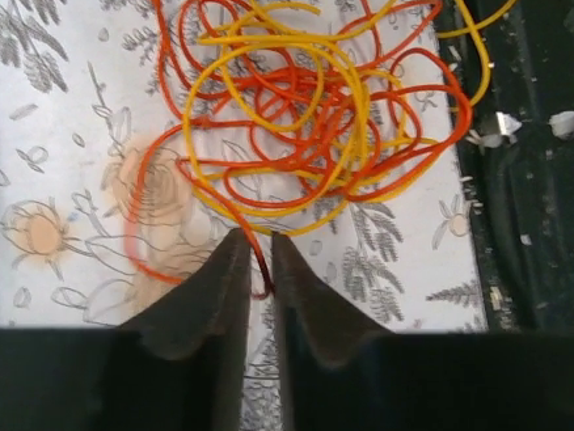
(1) does the camera sit more than 110 millimetres from the spot at (315, 113)
Solution: Yes.
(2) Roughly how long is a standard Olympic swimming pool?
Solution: An Olympic swimming pool is 50 metres long.
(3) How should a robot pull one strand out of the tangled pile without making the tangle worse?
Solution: Grip one strand near a loose end and pull it slowly and gently, stopping if it snags.
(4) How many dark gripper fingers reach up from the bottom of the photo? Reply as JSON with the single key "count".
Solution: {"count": 2}
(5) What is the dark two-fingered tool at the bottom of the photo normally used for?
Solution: It is normally used for gripping and picking up objects.
(6) How far does the camera sit from pixel (70, 318)? Measure in millimetres. Answer in a sentence.
Solution: Measured from the camera, pixel (70, 318) is 164 millimetres away.
